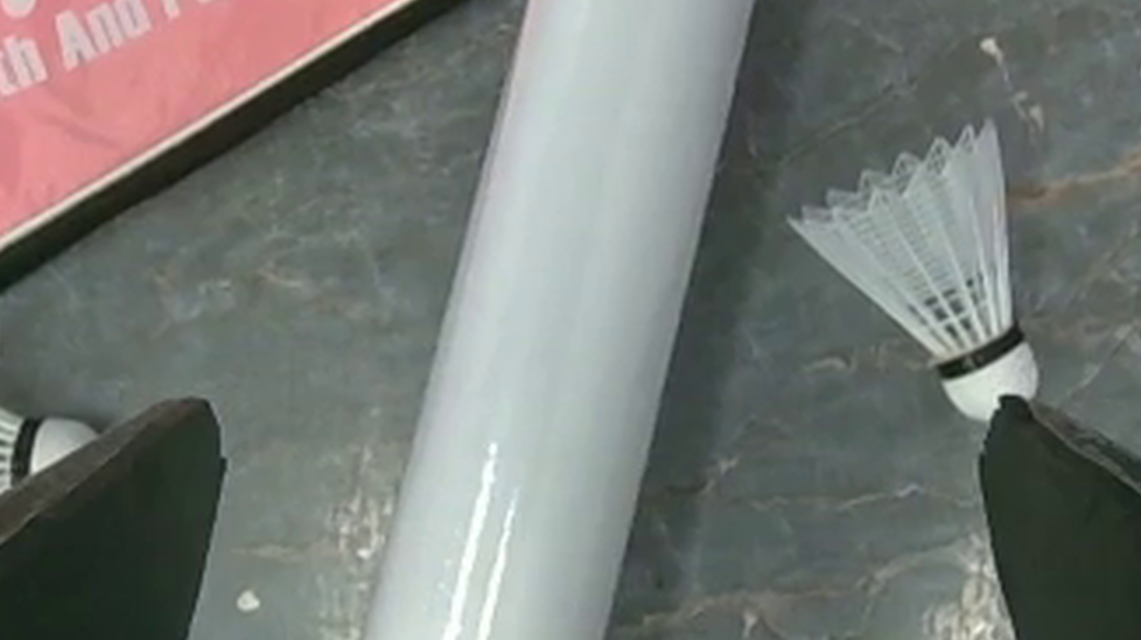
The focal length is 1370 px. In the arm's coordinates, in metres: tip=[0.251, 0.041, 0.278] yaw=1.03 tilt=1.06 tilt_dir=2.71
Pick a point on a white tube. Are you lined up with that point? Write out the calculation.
White tube: pixel (488, 620)
Where the gripper would land, going straight down: (778, 468)
Error right in the image ≈ -0.073 m
Error up in the image ≈ -0.039 m
Image right, in the arm's axes = (cos(yaw), sin(yaw)) = (cos(1.03), sin(1.03)) = (0.515, 0.857)
Image up, in the arm's axes = (-sin(yaw), cos(yaw)) = (-0.857, 0.515)
Move = error right · image right + error up · image up = -0.073 · (0.515, 0.857) + (-0.039) · (-0.857, 0.515) = (-0.004, -0.083) m
Goal = tip + move = (0.251, 0.041) + (-0.004, -0.083) = (0.247, -0.042) m
Distance to move = √((-0.004)² + (-0.083)²) = 0.083 m
Lined up (within 0.02 m)? 0.083 ≥ 0.02, so no
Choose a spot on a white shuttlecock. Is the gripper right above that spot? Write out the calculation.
White shuttlecock: pixel (915, 236)
Where the gripper would land, going straight down: (778, 468)
Error right in the image ≈ 0.041 m
Error up in the image ≈ 0.063 m
Image right, in the arm's axes = (cos(yaw), sin(yaw)) = (cos(1.03), sin(1.03)) = (0.515, 0.857)
Image up, in the arm's axes = (-sin(yaw), cos(yaw)) = (-0.857, 0.515)
Move = error right · image right + error up · image up = 0.041 · (0.515, 0.857) + 0.063 · (-0.857, 0.515) = (-0.033, 0.068) m
Goal = tip + move = (0.251, 0.041) + (-0.033, 0.068) = (0.218, 0.109) m
Distance to move = √((-0.033)² + 0.068²) = 0.076 m
Lined up (within 0.02 m)? 0.076 ≥ 0.02, so no
